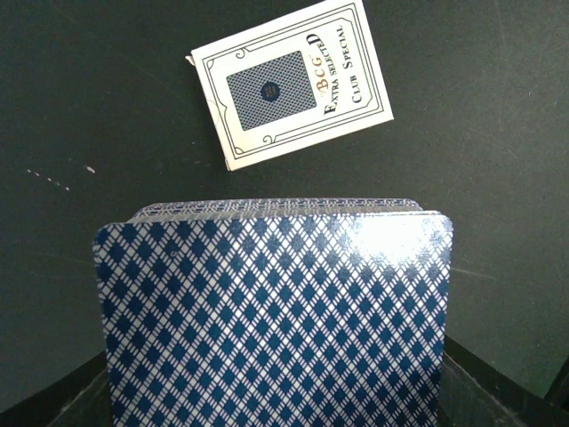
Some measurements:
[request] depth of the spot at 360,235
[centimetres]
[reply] Roughly 7.0 cm.
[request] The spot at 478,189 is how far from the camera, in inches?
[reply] Roughly 7.6 in.
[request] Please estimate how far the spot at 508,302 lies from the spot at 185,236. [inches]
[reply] Roughly 8.2 in.
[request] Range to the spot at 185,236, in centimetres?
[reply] Roughly 6.8 cm.
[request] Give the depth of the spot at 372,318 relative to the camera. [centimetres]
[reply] Roughly 7.3 cm.
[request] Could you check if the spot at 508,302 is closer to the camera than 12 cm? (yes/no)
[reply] No.
